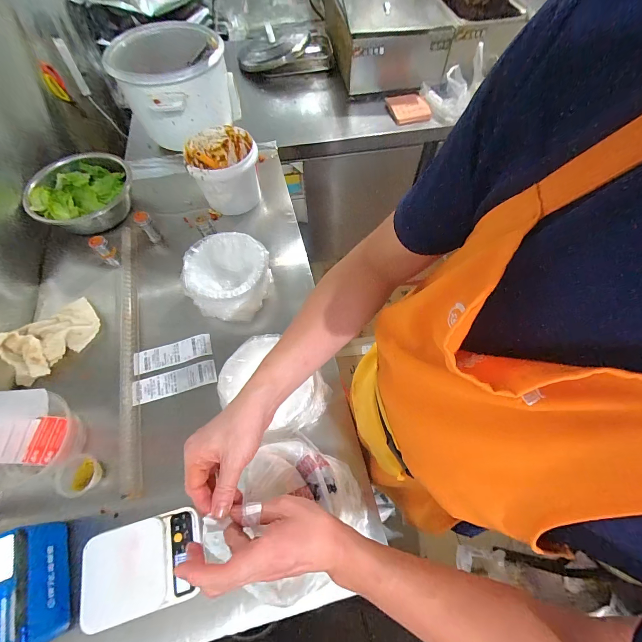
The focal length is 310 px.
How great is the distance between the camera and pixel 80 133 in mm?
1165

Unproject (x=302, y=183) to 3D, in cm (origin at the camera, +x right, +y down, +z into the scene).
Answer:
(-7.2, -51.5, 118.3)

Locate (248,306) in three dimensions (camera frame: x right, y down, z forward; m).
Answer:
(-0.165, -0.033, 0.720)

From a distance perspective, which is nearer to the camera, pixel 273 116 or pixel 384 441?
pixel 384 441

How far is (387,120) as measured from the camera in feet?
3.554

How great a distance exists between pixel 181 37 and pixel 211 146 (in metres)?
0.281

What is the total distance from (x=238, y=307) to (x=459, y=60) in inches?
44.51

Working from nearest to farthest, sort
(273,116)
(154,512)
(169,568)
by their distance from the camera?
(169,568) < (154,512) < (273,116)

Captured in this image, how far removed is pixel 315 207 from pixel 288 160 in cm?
24.5

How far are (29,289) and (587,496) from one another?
1.087 m

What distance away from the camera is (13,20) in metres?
0.904

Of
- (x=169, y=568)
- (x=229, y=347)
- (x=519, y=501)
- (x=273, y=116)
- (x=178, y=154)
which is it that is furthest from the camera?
(x=273, y=116)

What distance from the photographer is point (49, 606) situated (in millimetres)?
476

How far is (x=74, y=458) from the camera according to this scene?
0.598 metres

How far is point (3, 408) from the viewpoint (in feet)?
1.834

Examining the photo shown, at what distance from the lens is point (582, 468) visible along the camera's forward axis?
0.194m

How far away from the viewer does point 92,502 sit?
2.123 feet

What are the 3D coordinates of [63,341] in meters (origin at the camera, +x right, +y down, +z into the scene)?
(-0.565, 0.046, 0.690)

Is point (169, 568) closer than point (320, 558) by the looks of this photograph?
No

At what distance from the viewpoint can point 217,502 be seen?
344 millimetres

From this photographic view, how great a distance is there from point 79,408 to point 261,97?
1.217 meters

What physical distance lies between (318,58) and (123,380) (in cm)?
128.6
